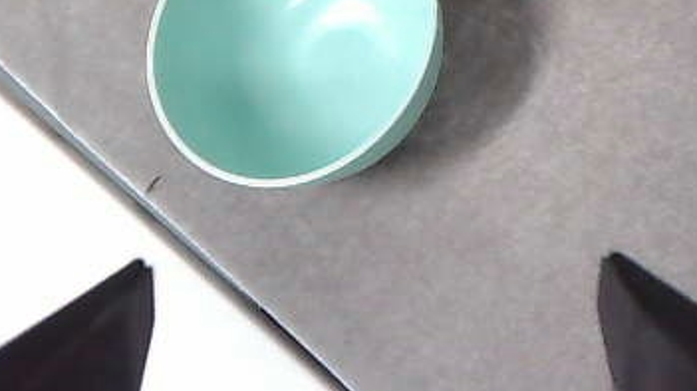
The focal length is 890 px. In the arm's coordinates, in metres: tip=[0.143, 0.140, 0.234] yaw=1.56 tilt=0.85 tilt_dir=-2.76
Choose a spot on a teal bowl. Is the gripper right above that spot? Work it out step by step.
Teal bowl: pixel (294, 38)
Spot straight below the gripper: (621, 385)
Offset right in the picture ≈ -0.123 m
Offset up in the picture ≈ 0.143 m
Picture right, in the arm's axes = (cos(yaw), sin(yaw)) = (cos(1.56), sin(1.56)) = (0.011, 1.000)
Picture up, in the arm's axes = (-sin(yaw), cos(yaw)) = (-1.000, 0.011)
Move = offset right * picture right + offset up * picture up = -0.123 * (0.011, 1.000) + 0.143 * (-1.000, 0.011) = (-0.144, -0.121) m
New position = tip + move = (0.143, 0.140) + (-0.144, -0.121) = (-0.001, 0.019) m
Length of the move = sqrt((-0.144)^2 + (-0.121)^2) = 0.188 m
Lined up (within 0.02 m)? 0.188 >= 0.02, so no
